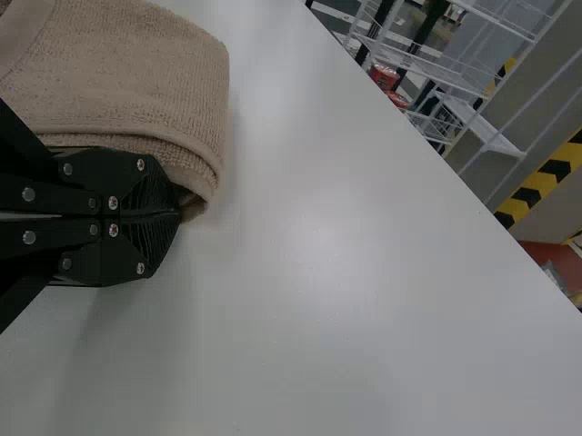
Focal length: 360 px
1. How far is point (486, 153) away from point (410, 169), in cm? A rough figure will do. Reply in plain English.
distance from point (486, 153) to point (410, 169) is roughly 201 centimeters
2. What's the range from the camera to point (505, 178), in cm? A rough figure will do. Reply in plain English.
The camera is separated from point (505, 178) by 199 centimeters.
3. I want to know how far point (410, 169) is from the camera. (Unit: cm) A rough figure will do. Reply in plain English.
Looking through the camera, point (410, 169) is about 36 centimeters away.
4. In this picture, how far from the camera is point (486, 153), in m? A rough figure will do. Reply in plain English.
Point (486, 153) is at a depth of 2.07 meters.
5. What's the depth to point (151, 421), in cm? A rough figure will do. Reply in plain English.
Measured from the camera, point (151, 421) is 13 centimeters away.
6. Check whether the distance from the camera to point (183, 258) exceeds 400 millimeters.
no
